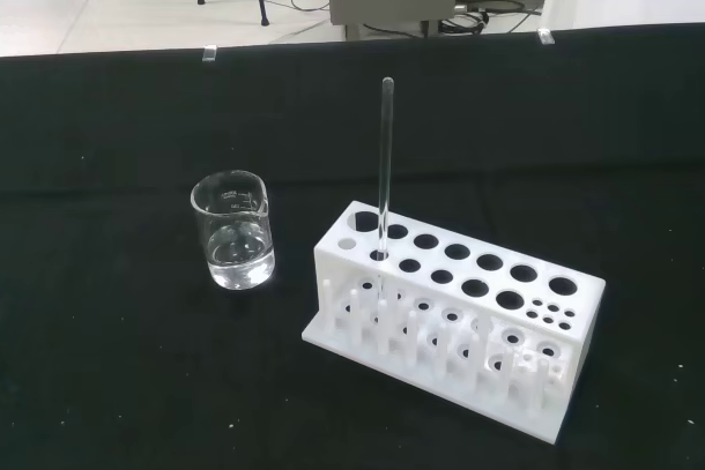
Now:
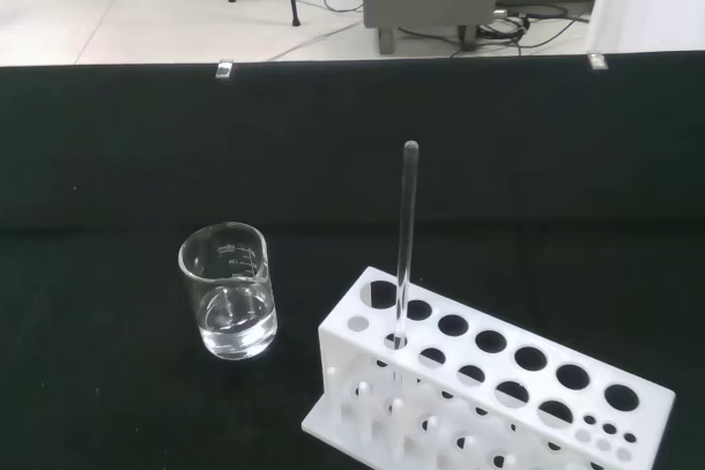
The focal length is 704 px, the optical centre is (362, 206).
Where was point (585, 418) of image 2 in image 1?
[533, 302]
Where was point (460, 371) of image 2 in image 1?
[433, 274]
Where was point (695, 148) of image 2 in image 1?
[630, 106]
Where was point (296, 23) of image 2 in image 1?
[265, 23]
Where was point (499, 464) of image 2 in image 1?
[467, 354]
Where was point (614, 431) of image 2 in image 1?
[557, 309]
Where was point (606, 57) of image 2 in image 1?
[553, 33]
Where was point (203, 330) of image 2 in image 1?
[212, 265]
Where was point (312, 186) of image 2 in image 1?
[297, 149]
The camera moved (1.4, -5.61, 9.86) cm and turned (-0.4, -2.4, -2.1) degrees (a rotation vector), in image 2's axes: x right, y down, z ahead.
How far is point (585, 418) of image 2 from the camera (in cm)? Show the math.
Match in image 1: (533, 302)
Lens distortion: small
Without the rotation = (533, 302) rotated by (0.4, 2.4, 2.1) degrees = (561, 305)
Parallax in y = 305 - 418 = -113 px
Pixels from centre = 305 - 206 = 99 px
Depth = (focal length · move down - pixels from centre · move ahead) / parallax = (704 · (-5.61) - 99 · 9.86) / (-113) = (-3949.44 - 976.14) / (-113) = -4925.58 / (-113) = 43.6 cm
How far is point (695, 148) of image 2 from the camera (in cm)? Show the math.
Match in image 1: (630, 106)
Lens distortion: small
Without the rotation = (630, 106) rotated by (0.4, 2.4, 2.1) degrees = (668, 110)
Parallax in y = 110 - 148 = -38 px
Pixels from centre = 110 - 206 = -96 px
Depth = (focal length · move down - pixels from centre · move ahead) / parallax = (704 · (-5.61) - (-96) · 9.86) / (-38) = (-3949.44 - (-946.56)) / (-38) = -3002.88 / (-38) = 79.0 cm
